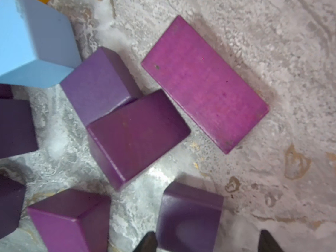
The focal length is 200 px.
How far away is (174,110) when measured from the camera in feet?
0.367

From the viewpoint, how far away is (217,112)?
0.300 ft

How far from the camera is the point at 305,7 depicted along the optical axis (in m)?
0.087

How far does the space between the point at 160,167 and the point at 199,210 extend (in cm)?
3.4

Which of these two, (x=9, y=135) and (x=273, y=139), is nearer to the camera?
(x=273, y=139)

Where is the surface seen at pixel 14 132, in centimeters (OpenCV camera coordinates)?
(-8.6, 0.4, 13.3)

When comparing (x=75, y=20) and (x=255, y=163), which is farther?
(x=75, y=20)

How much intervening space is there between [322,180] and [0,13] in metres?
0.169

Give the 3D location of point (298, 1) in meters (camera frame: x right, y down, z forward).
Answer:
(0.063, -0.056, 0.088)

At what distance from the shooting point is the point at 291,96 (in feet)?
0.303

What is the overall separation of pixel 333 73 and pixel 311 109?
0.061 feet

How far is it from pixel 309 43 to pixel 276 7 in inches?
0.92

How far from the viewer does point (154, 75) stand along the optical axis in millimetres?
101

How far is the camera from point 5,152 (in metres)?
0.128

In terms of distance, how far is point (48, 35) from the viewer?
0.111 m

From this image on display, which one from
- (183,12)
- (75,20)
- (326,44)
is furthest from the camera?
(75,20)

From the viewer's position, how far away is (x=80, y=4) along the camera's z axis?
12.7 cm
